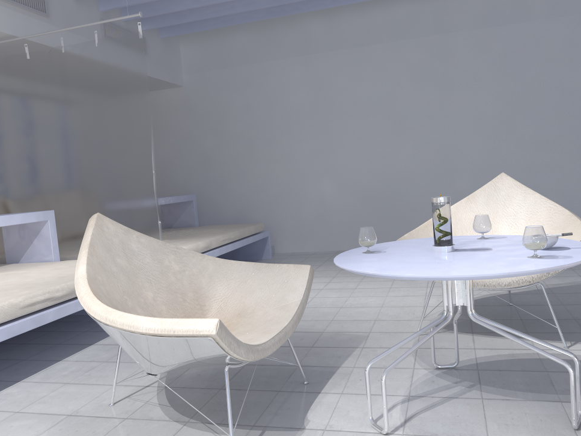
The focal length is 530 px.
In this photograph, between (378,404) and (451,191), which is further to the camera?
(451,191)

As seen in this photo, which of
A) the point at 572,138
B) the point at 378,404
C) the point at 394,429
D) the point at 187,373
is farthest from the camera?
the point at 572,138

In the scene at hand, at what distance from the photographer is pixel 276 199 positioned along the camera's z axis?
237 inches

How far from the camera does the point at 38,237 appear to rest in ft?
12.2

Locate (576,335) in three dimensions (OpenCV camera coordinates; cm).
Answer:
(131, 54, 245)

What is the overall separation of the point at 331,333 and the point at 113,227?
4.28 ft

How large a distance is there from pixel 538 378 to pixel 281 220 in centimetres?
418

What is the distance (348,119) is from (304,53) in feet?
2.84

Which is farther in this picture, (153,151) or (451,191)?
(451,191)

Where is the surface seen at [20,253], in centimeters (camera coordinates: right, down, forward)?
(-192, 25, 376)

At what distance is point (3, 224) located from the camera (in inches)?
130

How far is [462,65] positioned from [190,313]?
4302 mm

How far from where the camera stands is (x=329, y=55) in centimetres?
570

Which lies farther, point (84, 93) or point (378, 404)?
point (84, 93)

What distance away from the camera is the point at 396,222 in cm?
566

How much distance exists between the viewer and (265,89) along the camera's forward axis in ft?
19.4

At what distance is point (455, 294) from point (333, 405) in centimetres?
59

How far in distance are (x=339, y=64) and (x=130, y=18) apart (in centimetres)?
214

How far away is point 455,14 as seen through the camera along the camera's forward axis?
5310 mm

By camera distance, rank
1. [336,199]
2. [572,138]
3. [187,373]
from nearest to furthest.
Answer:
1. [187,373]
2. [572,138]
3. [336,199]

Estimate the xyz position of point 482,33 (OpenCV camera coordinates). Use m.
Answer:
(1.89, -1.80, 5.26)

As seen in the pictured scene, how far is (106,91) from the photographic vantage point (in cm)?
356

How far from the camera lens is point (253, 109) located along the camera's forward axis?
5989mm
